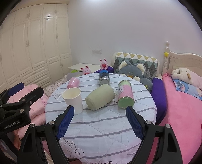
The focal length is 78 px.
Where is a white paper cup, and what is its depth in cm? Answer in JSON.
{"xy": [73, 99], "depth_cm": 23.6}
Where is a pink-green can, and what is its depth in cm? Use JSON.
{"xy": [125, 94], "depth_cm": 26.8}
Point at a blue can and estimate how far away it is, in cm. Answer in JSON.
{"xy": [104, 77], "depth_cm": 41.9}
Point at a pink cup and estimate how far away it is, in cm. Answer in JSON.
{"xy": [73, 82], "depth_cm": 40.4}
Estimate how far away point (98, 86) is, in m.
0.45
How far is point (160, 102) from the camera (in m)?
0.46
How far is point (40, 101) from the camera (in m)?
0.67
